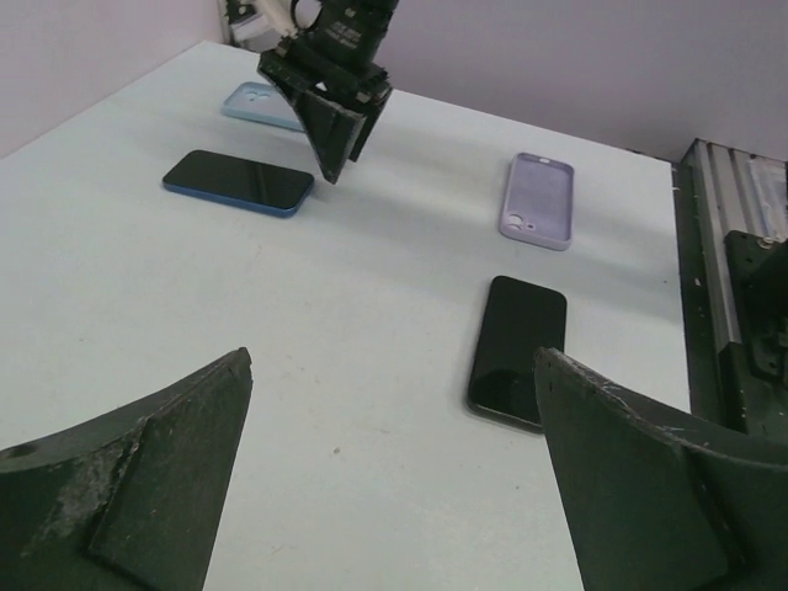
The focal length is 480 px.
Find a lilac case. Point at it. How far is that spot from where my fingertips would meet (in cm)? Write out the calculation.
Where the fingertips would meet: at (392, 356), depth ≈ 14.9 cm
Lilac case: at (539, 191), depth ≈ 54.8 cm
Forward = object depth - fingertip depth = 54.8 - 14.9 = 39.9 cm
Right of the fingertips ≈ 16.3 cm
Down from the fingertips ≈ -14.1 cm
Straight-line distance = √(forward² + right² + down²) = √(39.9² + 16.3² + (-14.1)²) = 45.3 cm
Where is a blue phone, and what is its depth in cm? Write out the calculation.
Pixel: (234, 181)
Edges: (174, 168), (305, 197)
Apparent span = √((305 - 174)² + (197 - 168)²) = 134 px
Actual span ≈ 14.5 cm
Distance from the camera = focal length · actual span / apparent span = 480 · 14.5 / 134 = 51.9 cm
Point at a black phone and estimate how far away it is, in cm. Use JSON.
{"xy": [523, 320], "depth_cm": 41.5}
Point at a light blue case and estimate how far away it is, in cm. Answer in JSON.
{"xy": [255, 101], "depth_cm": 62.0}
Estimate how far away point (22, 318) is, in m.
0.37
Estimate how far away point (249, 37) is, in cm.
44.5
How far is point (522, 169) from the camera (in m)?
0.57
